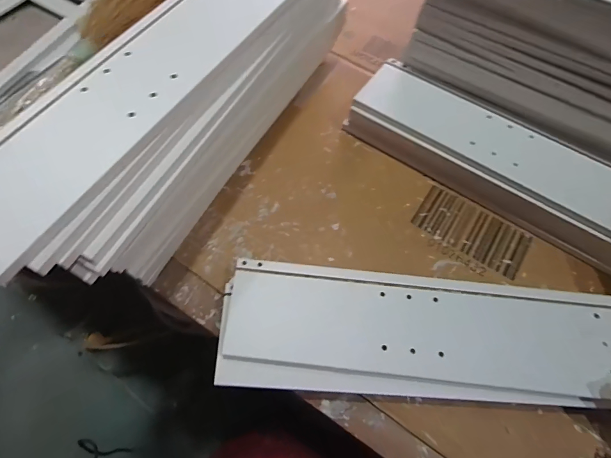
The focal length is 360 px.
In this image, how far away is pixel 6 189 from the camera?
0.962 ft

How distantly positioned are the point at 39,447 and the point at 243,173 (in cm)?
114.6

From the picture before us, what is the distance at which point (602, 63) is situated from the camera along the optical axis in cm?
48.4

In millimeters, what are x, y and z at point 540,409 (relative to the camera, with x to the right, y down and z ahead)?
(267, 207, 446)

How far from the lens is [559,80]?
526 millimetres

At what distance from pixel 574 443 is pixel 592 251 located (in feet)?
0.79

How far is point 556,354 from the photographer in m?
0.45

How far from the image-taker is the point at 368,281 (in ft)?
1.53

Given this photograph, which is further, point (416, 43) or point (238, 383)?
point (416, 43)

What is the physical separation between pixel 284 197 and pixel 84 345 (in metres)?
0.98

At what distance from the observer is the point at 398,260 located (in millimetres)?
510

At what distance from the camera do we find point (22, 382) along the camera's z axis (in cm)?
106.4

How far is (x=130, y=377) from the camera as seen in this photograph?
1.08 metres

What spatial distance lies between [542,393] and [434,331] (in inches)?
5.05

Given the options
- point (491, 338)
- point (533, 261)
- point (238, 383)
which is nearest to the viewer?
point (238, 383)

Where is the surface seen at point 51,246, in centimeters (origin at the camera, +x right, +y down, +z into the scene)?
(-21.3, 1.5, 28.7)

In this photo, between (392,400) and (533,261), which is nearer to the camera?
(392,400)

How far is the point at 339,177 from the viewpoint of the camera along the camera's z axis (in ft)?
1.90

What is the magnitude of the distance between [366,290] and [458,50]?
1.259 feet

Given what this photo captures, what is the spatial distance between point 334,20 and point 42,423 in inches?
54.00

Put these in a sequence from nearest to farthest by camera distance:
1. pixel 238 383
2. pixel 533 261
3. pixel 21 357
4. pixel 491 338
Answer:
pixel 238 383 → pixel 491 338 → pixel 533 261 → pixel 21 357

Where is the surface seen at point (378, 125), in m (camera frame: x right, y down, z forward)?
(0.111, -0.161, 0.582)

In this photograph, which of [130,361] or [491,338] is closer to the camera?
[491,338]
